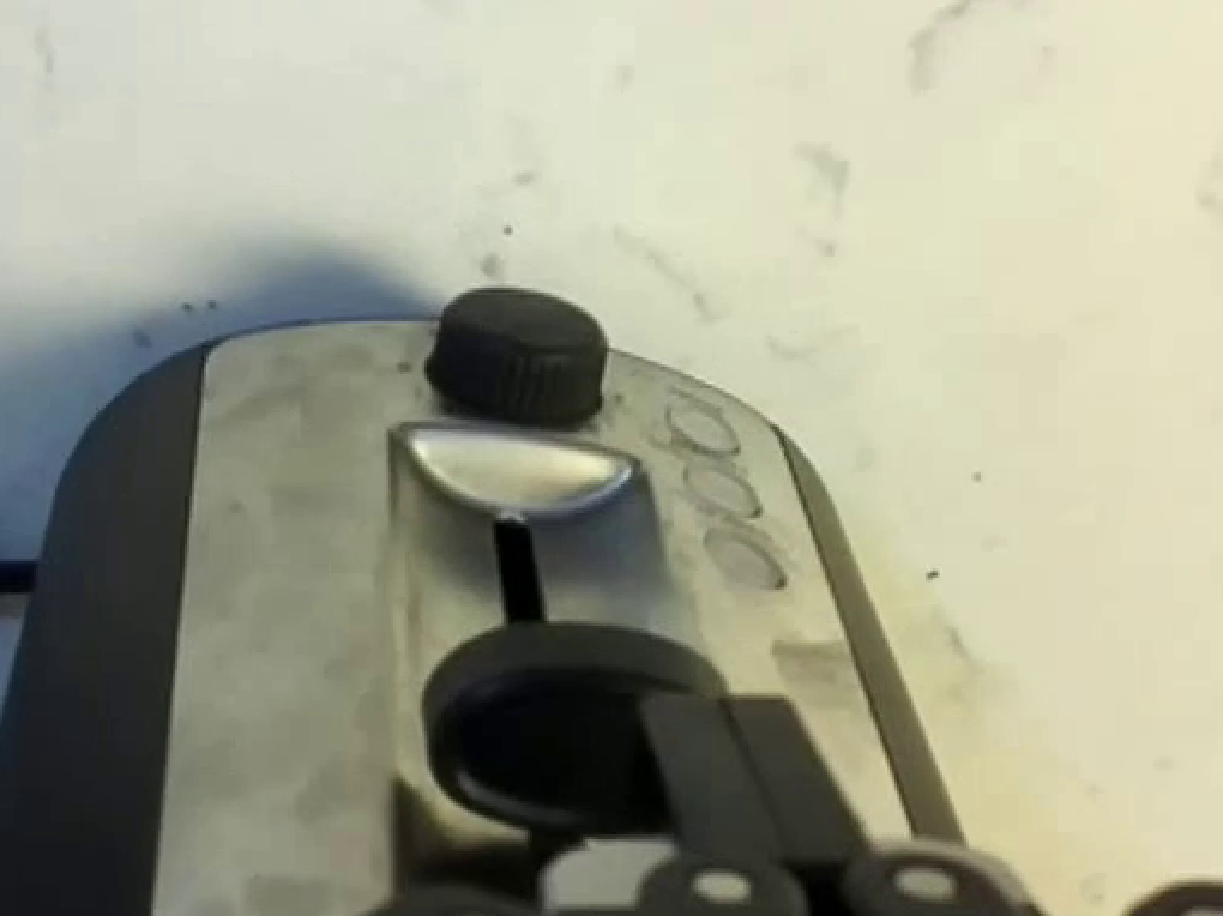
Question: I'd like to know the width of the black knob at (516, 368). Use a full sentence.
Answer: The breadth of the black knob at (516, 368) is about 2.6 cm.

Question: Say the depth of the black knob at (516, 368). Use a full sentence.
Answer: The depth at the black knob at (516, 368) is 27.0 cm.

